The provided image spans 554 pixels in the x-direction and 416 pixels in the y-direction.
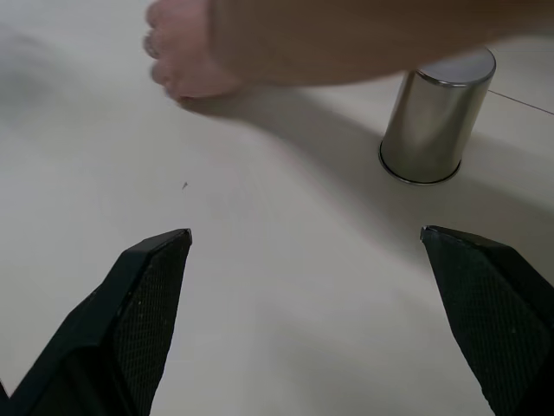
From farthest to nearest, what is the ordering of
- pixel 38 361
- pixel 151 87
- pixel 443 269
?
pixel 151 87 → pixel 443 269 → pixel 38 361

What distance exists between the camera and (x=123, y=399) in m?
0.06

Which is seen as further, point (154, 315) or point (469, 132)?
point (469, 132)

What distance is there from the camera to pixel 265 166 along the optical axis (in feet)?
0.90

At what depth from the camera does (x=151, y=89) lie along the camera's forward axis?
33.8 centimetres

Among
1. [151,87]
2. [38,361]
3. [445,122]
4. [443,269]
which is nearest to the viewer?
[38,361]

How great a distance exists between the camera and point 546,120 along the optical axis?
0.26 m

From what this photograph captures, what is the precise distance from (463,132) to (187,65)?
215mm

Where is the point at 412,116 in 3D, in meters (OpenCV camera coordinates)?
(0.092, -0.060, 0.224)

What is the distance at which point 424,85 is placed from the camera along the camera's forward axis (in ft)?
0.67

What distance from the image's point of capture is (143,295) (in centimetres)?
6.8

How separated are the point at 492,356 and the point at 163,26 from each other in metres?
0.30

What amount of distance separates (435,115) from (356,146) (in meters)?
0.07

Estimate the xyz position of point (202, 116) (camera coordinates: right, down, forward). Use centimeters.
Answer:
(-6.4, -8.2, 31.1)

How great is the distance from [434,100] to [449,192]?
0.07m

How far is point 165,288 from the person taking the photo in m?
0.08

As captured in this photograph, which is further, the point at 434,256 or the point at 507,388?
the point at 434,256

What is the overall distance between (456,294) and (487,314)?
13 millimetres

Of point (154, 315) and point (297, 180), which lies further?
point (297, 180)

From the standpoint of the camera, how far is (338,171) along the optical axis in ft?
0.87

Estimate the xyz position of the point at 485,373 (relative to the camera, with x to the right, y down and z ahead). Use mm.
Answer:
(46, 36, 73)

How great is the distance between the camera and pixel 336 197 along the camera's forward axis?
25.1cm

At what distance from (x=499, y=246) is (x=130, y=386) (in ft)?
0.27
